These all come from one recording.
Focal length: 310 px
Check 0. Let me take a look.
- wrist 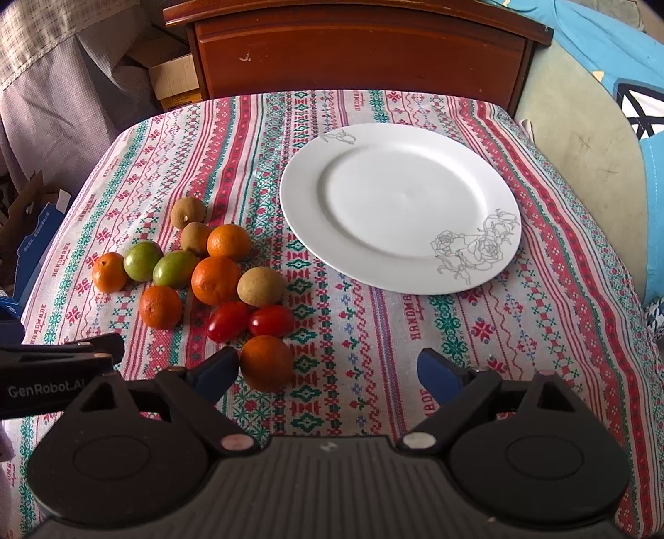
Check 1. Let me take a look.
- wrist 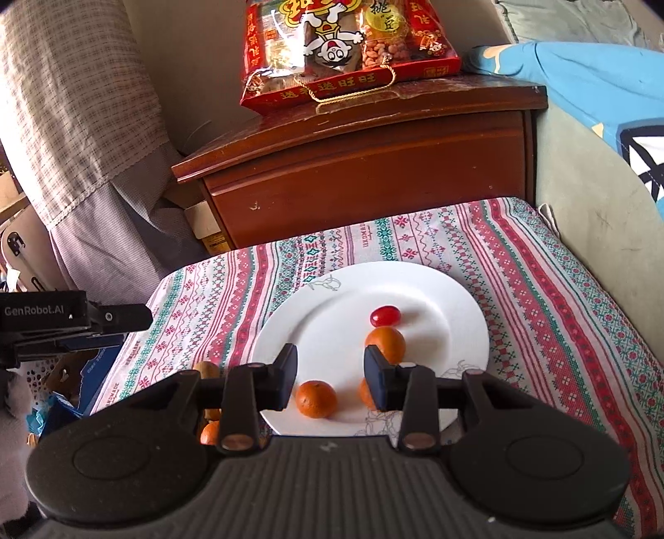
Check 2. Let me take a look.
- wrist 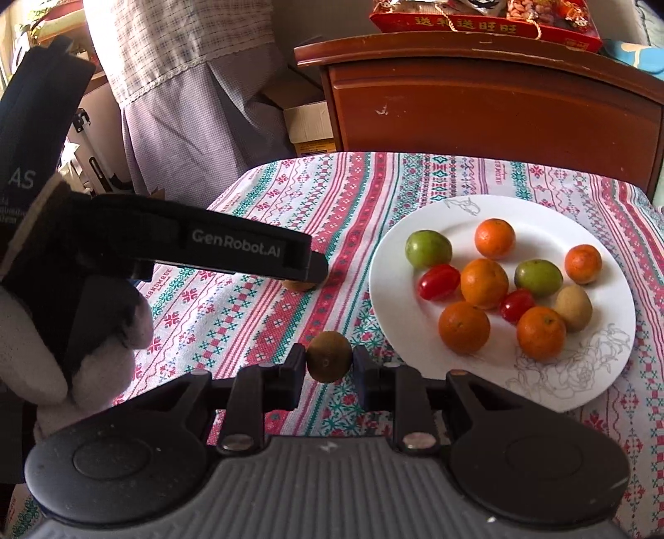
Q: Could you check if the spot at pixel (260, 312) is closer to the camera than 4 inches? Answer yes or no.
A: no
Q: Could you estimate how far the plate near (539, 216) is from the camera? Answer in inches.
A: 9.0
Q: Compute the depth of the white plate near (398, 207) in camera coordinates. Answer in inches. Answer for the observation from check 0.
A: 9.7
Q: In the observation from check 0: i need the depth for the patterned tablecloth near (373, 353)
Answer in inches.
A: 7.1
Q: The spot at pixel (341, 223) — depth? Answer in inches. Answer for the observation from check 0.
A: 9.2
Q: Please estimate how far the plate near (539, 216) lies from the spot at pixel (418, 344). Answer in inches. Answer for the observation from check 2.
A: 7.0
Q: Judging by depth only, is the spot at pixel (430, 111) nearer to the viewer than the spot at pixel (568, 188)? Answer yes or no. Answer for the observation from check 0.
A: no
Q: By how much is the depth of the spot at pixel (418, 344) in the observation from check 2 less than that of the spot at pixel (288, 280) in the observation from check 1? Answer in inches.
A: 8.1
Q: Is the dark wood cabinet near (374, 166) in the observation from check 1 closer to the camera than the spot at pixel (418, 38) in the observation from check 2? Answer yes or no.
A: no
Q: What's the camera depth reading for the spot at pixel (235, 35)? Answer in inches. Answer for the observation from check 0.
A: 11.1
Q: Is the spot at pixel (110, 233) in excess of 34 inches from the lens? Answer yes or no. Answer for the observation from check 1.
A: no
